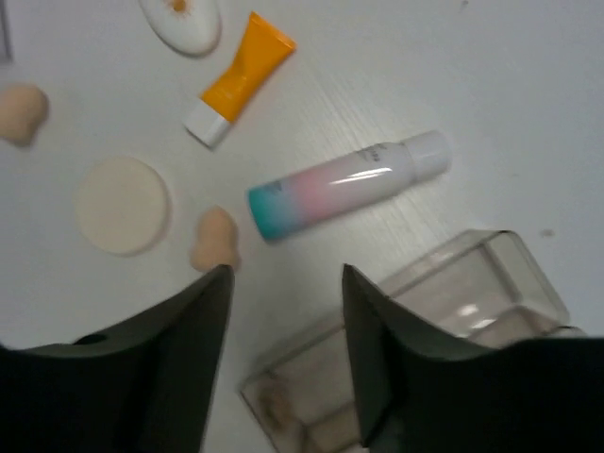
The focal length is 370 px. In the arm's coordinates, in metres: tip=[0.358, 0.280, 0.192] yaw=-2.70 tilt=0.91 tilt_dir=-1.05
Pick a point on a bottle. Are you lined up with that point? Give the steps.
Bottle: pixel (370, 175)
Where the gripper would land if lowered straight down: (314, 254)
Gap right in the image ≈ 0.043 m
Gap up in the image ≈ 0.061 m
Image right, in the arm's axes = (cos(yaw), sin(yaw)) = (cos(-2.70), sin(-2.70)) = (-0.904, -0.427)
Image up, in the arm's axes = (-sin(yaw), cos(yaw)) = (0.427, -0.904)
Move = gap right × image right + gap up × image up = 0.043 × (-0.904, -0.427) + 0.061 × (0.427, -0.904) = (-0.013, -0.074) m
Goal = tip + move = (0.358, 0.280) + (-0.013, -0.074) = (0.345, 0.206) m
Distance to move = √((-0.013)² + (-0.074)²) = 0.075 m
Lined up (within 0.02 m)? 0.075 ≥ 0.02, so no
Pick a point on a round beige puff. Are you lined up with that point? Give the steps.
Round beige puff: pixel (123, 203)
Where the gripper would land if lowered straight down: (314, 254)
Gap right in the image ≈ -0.171 m
Gap up in the image ≈ 0.044 m
Image right, in the arm's axes = (cos(yaw), sin(yaw)) = (cos(-2.70), sin(-2.70)) = (-0.904, -0.427)
Image up, in the arm's axes = (-sin(yaw), cos(yaw)) = (0.427, -0.904)
Move = gap right × image right + gap up × image up = -0.171 × (-0.904, -0.427) + 0.044 × (0.427, -0.904) = (0.173, 0.033) m
Goal = tip + move = (0.358, 0.280) + (0.173, 0.033) = (0.531, 0.313) m
Distance to move = √(0.173² + 0.033²) = 0.176 m
Lined up (within 0.02 m)? 0.176 ≥ 0.02, so no
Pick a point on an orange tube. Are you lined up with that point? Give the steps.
Orange tube: pixel (265, 46)
Where the gripper would land if lowered straight down: (314, 254)
Gap right in the image ≈ -0.041 m
Gap up in the image ≈ 0.174 m
Image right, in the arm's axes = (cos(yaw), sin(yaw)) = (cos(-2.70), sin(-2.70)) = (-0.904, -0.427)
Image up, in the arm's axes = (-sin(yaw), cos(yaw)) = (0.427, -0.904)
Move = gap right × image right + gap up × image up = -0.041 × (-0.904, -0.427) + 0.174 × (0.427, -0.904) = (0.111, -0.140) m
Goal = tip + move = (0.358, 0.280) + (0.111, -0.140) = (0.469, 0.140) m
Distance to move = √(0.111² + (-0.140)²) = 0.179 m
Lined up (within 0.02 m)? 0.179 ≥ 0.02, so no
